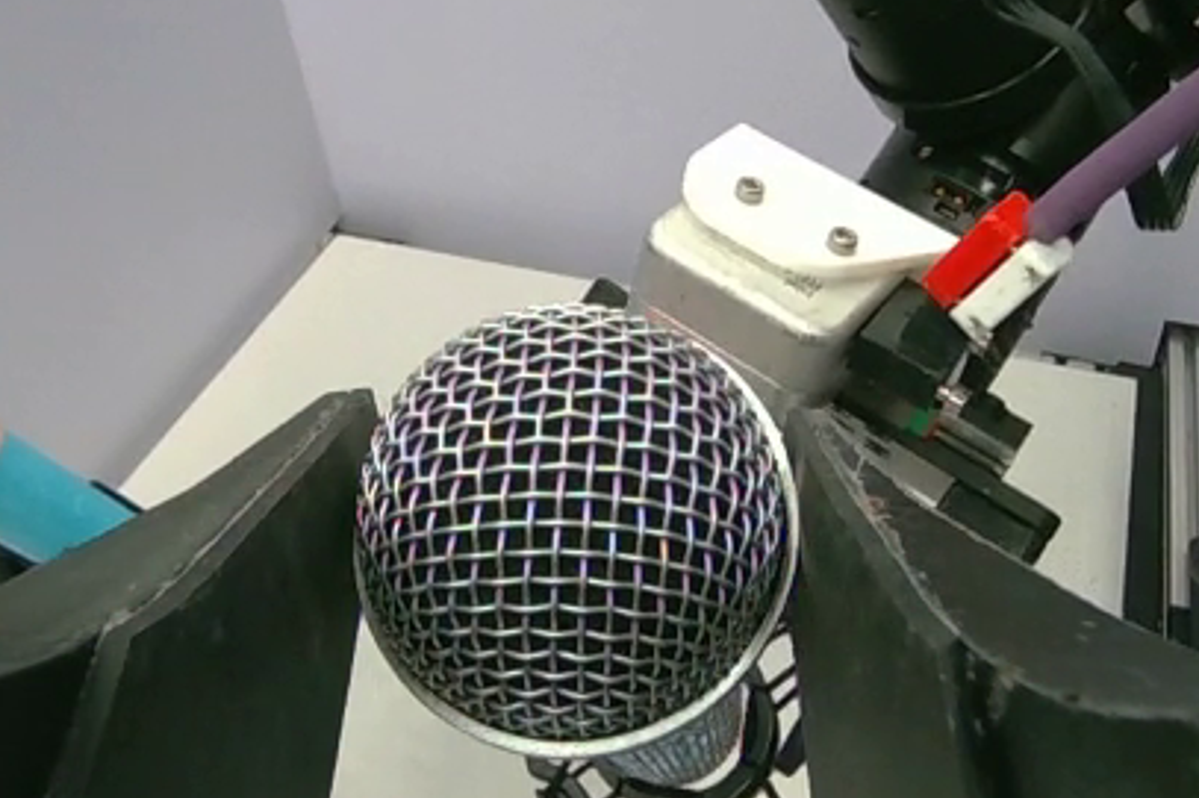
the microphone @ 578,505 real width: 49 mm.
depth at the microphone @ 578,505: 117 mm.
